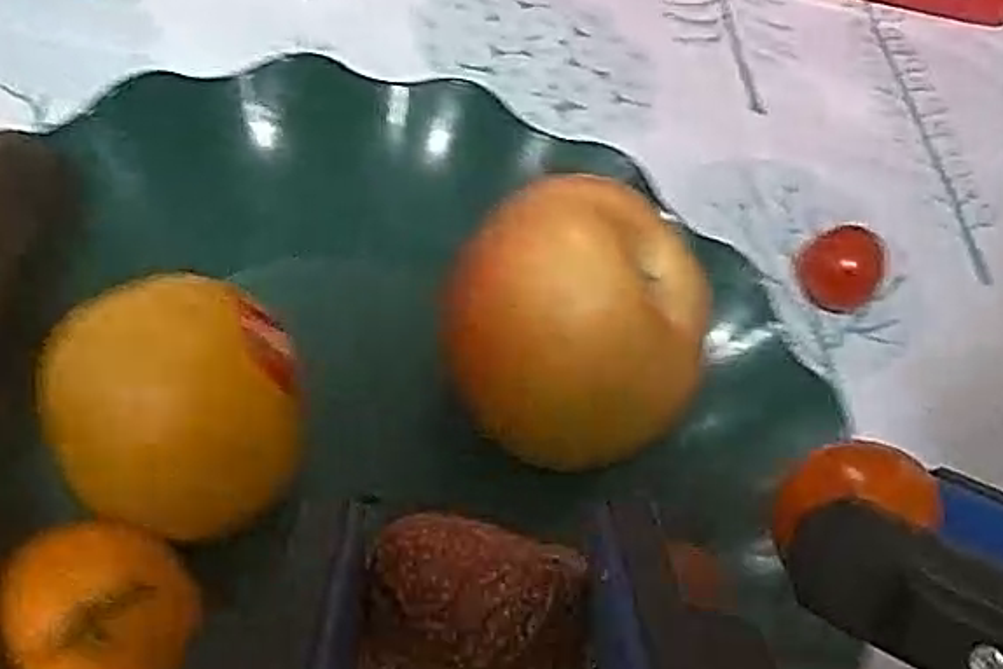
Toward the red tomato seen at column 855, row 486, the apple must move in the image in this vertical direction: down.
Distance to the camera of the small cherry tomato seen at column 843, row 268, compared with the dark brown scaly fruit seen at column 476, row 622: farther.
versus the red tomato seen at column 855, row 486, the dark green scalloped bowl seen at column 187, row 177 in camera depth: farther
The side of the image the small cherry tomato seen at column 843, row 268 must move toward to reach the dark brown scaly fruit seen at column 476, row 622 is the left.
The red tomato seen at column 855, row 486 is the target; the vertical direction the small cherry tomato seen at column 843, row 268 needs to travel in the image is down.
